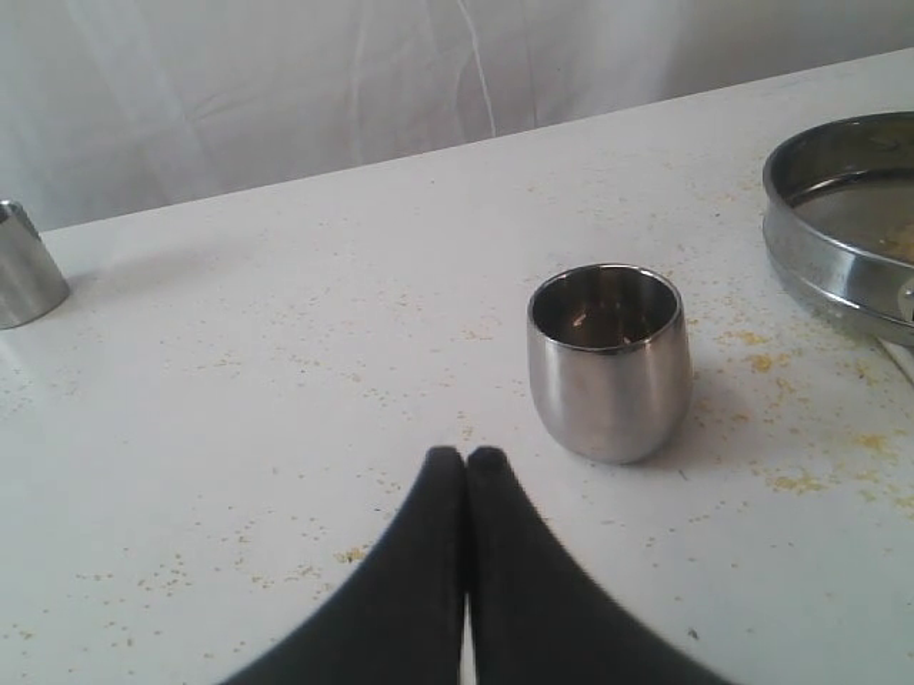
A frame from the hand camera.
the steel cup physical width (centimeters)	6.9
